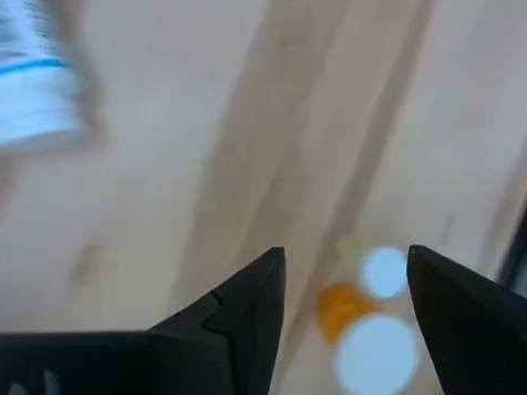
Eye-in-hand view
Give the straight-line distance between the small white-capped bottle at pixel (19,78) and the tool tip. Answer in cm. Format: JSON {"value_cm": 16.7}
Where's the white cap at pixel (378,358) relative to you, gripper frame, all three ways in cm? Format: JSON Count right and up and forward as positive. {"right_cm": 2.2, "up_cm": -8.0, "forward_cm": 4.4}
